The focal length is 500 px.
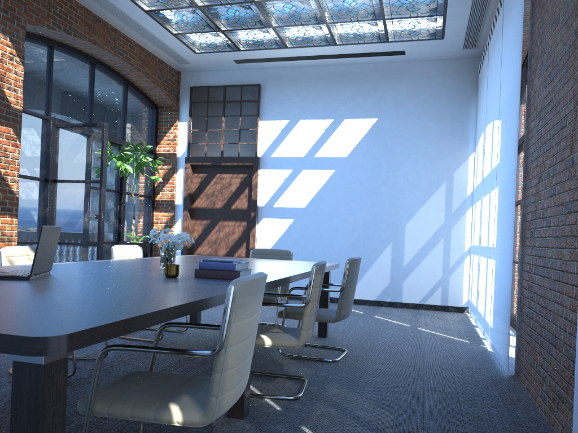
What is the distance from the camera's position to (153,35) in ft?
24.5

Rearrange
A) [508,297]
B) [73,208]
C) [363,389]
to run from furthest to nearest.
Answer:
[73,208], [508,297], [363,389]

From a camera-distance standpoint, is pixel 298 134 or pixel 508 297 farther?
pixel 298 134

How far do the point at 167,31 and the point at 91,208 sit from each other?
285 cm

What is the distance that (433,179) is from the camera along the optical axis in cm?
797

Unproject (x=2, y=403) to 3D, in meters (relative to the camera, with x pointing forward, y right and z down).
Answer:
(3.03, -1.73, 1.02)

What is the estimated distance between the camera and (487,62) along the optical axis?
21.6 ft

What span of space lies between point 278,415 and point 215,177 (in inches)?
255

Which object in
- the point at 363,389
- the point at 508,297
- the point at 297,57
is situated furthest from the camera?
the point at 297,57

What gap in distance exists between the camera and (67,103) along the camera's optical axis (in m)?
7.00

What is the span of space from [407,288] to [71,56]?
240 inches

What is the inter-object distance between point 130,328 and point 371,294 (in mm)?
6902

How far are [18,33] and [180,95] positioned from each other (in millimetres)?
3765

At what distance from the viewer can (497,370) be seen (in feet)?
14.3

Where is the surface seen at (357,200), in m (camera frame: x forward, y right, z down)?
(8.29, 1.13, -0.59)

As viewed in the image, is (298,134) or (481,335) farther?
(298,134)

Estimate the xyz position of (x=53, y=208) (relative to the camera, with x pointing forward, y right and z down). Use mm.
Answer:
(6723, -3160, -378)

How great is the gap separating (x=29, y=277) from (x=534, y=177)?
3467mm

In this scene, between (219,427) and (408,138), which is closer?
(219,427)

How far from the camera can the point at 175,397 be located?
207cm

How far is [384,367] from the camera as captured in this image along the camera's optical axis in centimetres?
427

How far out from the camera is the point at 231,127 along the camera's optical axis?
8.83 metres

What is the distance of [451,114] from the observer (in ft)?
26.0
